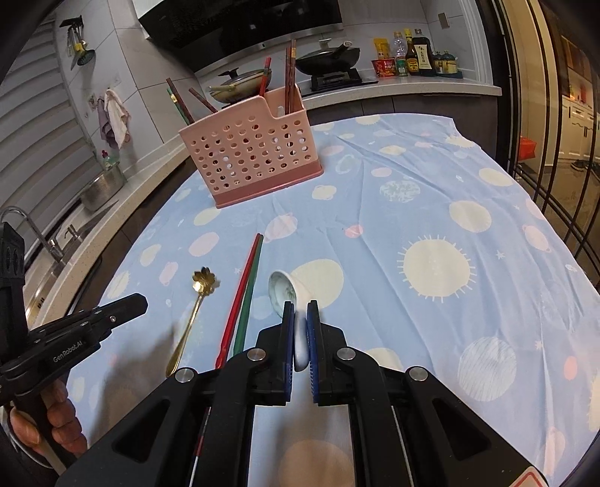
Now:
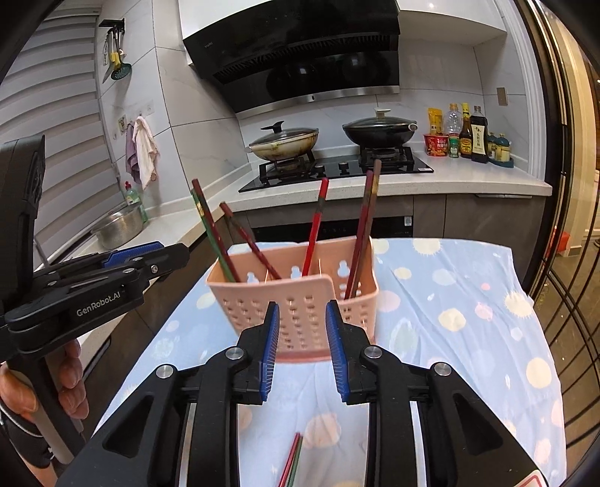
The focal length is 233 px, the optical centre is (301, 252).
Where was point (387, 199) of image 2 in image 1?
[338, 107]
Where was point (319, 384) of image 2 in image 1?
[276, 201]
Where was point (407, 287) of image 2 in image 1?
[350, 141]
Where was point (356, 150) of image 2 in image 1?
[310, 83]
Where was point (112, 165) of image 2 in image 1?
[87, 141]
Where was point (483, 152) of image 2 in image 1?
[429, 67]
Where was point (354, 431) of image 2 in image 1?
[310, 221]
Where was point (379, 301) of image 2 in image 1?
[326, 151]
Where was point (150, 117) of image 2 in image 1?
[118, 87]
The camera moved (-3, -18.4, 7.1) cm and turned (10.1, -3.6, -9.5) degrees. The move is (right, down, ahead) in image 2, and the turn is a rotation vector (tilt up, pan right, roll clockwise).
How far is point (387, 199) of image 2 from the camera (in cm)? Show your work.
Same point in image 1: (338, 107)
Lens distortion: too large to triangulate
Depth ~ 70.3 cm
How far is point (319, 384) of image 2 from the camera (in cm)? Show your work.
Same point in image 1: (276, 201)
Lens distortion: too large to triangulate
Depth ~ 25.8 cm
